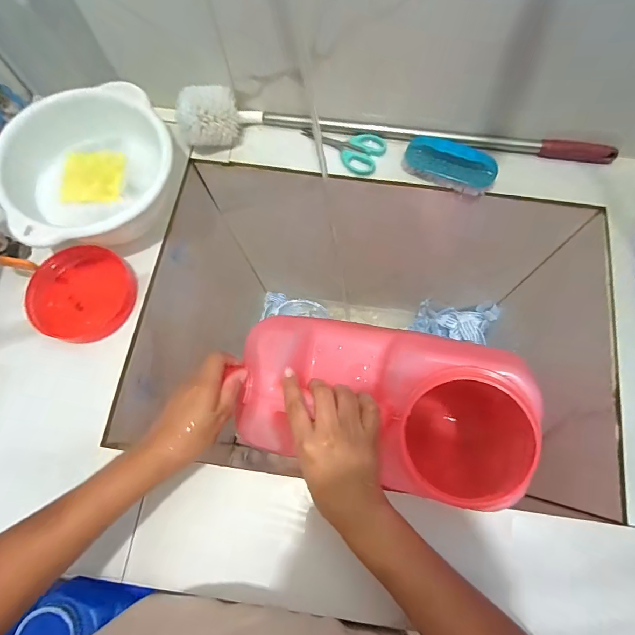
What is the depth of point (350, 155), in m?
0.536
